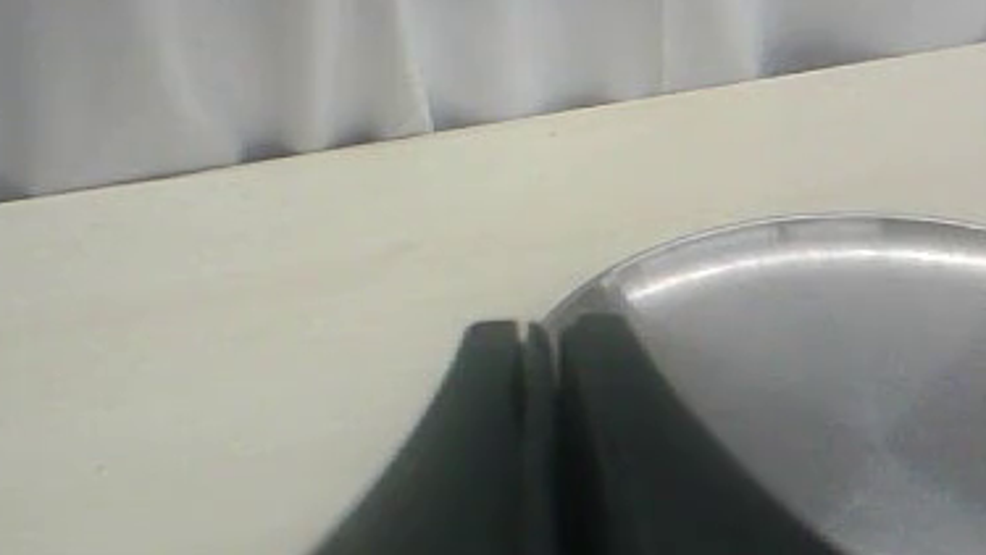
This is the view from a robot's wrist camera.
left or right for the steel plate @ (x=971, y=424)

right

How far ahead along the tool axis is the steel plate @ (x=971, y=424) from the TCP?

around 266 mm

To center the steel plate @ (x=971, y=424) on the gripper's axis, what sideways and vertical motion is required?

right by 139 mm, down by 170 mm

